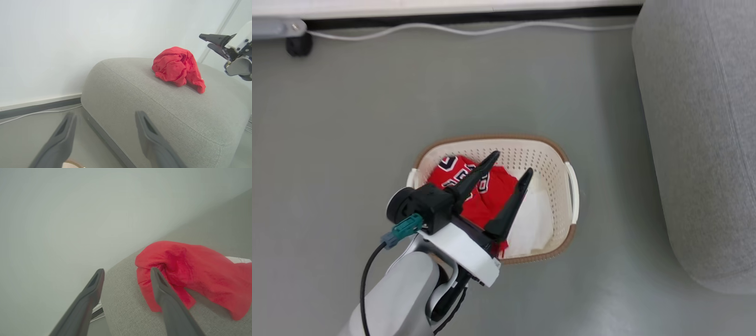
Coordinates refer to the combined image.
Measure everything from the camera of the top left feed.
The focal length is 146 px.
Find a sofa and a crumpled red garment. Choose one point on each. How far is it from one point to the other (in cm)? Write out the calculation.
Sofa: at (201, 116), depth ≈ 39.1 cm
Crumpled red garment: at (176, 65), depth ≈ 44.7 cm
Offset across the image ≈ 15.9 cm
Depth offset = 44.7 − 39.1 = 5.6 cm
Total distance = √(offset across the image² + depth offset²) = √(15.9² + 5.6²) = 16.9 cm
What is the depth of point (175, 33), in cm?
103.2
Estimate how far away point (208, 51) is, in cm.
147.5
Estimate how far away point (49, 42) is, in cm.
55.2
